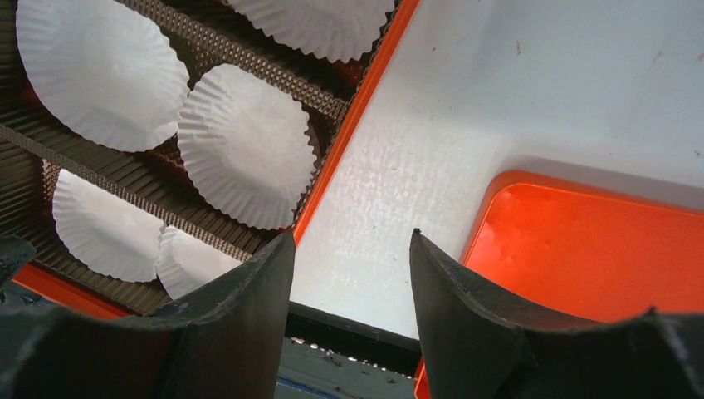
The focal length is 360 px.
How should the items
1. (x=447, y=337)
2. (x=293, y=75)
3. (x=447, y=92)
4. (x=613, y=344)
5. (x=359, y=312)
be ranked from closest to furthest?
(x=613, y=344), (x=447, y=337), (x=293, y=75), (x=447, y=92), (x=359, y=312)

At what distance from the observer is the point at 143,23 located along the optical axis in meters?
0.183

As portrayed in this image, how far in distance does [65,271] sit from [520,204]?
1.023 feet

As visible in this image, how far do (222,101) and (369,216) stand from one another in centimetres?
11.1

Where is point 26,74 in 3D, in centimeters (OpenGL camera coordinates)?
(-19.6, 7.5, -21.2)

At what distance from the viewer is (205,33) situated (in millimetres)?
166

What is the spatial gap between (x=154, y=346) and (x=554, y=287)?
22.8cm

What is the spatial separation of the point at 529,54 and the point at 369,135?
0.291 feet

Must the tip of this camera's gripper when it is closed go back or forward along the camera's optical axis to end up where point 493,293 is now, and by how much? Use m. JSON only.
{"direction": "back", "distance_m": 0.063}

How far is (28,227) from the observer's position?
268mm

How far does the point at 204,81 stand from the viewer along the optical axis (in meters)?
0.197

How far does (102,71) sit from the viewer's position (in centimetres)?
20.4

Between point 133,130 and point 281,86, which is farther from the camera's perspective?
point 133,130

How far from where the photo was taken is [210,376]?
0.063m

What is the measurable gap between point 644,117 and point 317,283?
218 mm

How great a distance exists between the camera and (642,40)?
0.514 ft

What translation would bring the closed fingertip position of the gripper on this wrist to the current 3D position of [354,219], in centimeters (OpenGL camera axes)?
(0.2, 0.4, -8.3)

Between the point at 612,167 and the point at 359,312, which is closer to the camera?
the point at 612,167

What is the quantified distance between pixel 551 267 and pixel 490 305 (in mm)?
160

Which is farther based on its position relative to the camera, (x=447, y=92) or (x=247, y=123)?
(x=247, y=123)

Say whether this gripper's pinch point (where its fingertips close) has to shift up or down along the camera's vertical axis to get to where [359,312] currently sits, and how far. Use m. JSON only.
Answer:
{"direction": "down", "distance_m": 0.068}

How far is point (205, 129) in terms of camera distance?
21.1 cm

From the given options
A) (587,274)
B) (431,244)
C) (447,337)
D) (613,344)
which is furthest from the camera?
(587,274)

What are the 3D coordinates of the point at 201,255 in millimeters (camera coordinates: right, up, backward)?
(-119, -43, -276)

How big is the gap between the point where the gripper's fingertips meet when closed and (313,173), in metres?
0.057

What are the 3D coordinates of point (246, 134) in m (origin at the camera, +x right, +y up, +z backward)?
(-0.064, 0.039, -0.212)

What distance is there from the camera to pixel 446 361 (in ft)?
0.303
